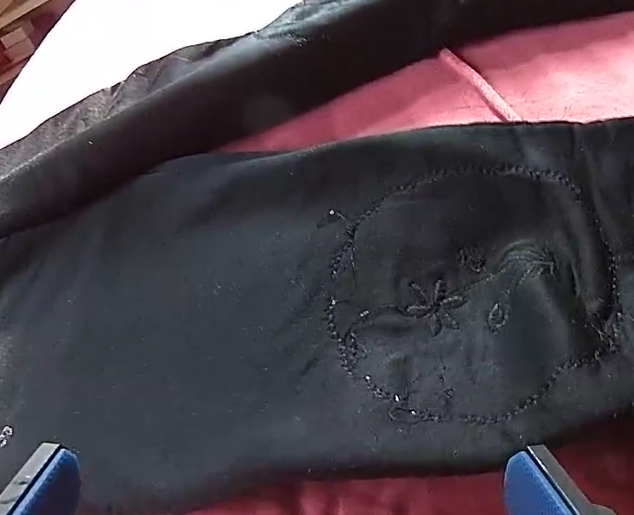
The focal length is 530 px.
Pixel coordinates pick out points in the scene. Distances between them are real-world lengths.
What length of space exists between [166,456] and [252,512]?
5.1cm

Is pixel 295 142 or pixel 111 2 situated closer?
pixel 295 142

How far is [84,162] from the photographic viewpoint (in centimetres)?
37.7

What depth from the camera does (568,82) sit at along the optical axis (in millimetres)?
380

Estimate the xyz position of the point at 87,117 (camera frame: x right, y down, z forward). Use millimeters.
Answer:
(-233, -148, 492)

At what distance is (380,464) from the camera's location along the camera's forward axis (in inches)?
8.08

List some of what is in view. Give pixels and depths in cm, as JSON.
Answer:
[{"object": "pants", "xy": [424, 280], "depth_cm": 26.1}]

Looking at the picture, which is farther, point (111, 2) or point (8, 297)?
point (111, 2)

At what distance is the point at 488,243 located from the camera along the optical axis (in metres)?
0.262

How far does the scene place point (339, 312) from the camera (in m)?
0.263

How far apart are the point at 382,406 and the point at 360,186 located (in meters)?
0.139

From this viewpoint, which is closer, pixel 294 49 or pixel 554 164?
pixel 554 164

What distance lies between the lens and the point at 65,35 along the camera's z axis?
0.877 m

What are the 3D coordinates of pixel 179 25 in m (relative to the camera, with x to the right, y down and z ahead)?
(-0.193, -0.337, 0.687)

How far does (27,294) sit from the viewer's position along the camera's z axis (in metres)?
0.335

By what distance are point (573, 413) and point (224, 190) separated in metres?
0.250

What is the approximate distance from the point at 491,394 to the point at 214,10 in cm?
66.1

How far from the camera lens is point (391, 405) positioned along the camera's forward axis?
220 millimetres
